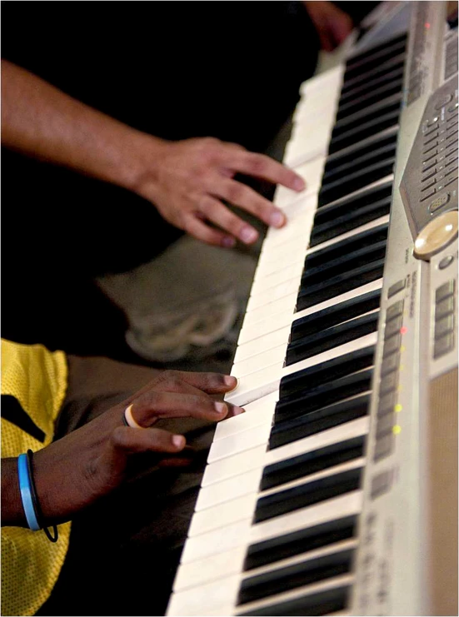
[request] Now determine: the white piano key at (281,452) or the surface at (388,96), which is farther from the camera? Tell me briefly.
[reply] the surface at (388,96)
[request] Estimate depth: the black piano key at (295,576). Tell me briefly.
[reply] 678 millimeters.
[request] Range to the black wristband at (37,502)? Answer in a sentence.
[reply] It's about 838 millimeters away.
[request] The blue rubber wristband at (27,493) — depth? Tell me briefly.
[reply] Roughly 837 millimeters from the viewpoint.
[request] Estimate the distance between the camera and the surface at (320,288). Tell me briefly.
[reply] Around 860 millimeters.
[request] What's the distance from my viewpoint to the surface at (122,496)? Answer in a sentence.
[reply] It's about 879 millimeters away.
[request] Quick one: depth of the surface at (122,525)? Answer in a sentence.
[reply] The camera is 875 millimeters from the surface at (122,525).
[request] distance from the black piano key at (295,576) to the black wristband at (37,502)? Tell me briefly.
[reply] About 253 millimeters apart.
